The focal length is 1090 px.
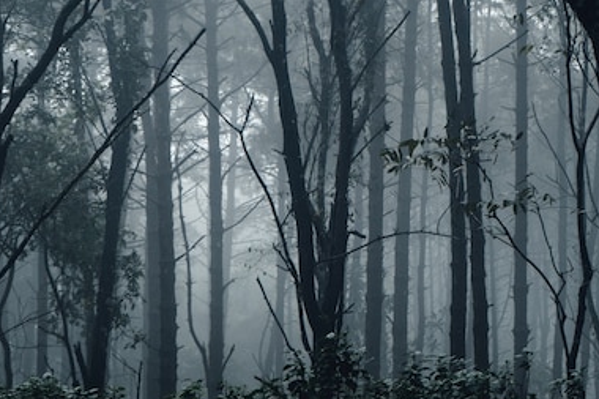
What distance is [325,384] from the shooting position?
6.16 metres

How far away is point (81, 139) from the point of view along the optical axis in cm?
2248

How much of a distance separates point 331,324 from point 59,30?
3.03 m

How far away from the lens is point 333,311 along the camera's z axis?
8545mm

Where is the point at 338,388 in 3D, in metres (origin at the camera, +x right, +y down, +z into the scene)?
(0.22, 1.07, 6.18)

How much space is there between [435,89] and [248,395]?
107ft

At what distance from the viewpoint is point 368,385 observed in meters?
6.04

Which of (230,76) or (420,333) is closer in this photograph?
(420,333)

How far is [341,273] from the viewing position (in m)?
8.70

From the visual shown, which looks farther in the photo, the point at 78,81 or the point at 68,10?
the point at 78,81

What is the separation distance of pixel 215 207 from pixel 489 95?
19031 millimetres

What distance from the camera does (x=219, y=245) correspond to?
87.0 ft

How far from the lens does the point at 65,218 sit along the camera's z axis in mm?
20758

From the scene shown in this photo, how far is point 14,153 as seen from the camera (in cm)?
2108

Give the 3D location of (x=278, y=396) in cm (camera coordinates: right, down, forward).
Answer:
(-12, 113, 627)

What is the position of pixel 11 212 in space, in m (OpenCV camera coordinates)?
(-5.51, 0.24, 21.10)

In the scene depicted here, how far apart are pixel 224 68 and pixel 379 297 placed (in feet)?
51.4

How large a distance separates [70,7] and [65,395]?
2489mm

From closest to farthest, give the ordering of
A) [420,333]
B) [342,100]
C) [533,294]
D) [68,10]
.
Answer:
[68,10]
[342,100]
[420,333]
[533,294]

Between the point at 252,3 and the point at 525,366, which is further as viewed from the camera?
the point at 252,3

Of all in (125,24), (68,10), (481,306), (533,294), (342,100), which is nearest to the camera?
(68,10)

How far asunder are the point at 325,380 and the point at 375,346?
1482cm

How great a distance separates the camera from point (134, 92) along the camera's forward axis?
20.4 meters
